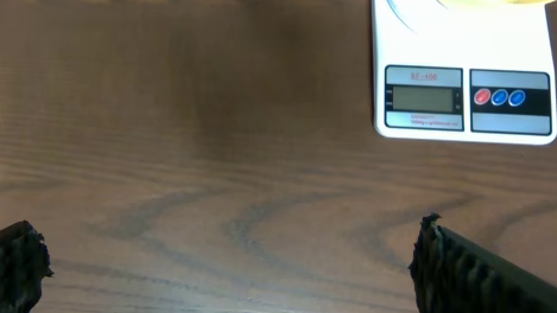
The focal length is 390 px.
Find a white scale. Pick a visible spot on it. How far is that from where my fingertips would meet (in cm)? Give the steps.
Where the fingertips would meet: pixel (227, 249), depth ≈ 9.5 cm
White scale: pixel (463, 78), depth ≈ 33.2 cm
Ahead = object depth - fingertip depth = 33.2 - 9.5 = 23.7 cm
Right of the fingertips ≈ 20.2 cm
Down from the fingertips ≈ -6.3 cm
Total distance = √(ahead² + right² + down²) = √(23.7² + 20.2² + (-6.3)²) = 31.8 cm
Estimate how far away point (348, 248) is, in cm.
32.0
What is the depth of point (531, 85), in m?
0.33
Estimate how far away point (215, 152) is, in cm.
34.4
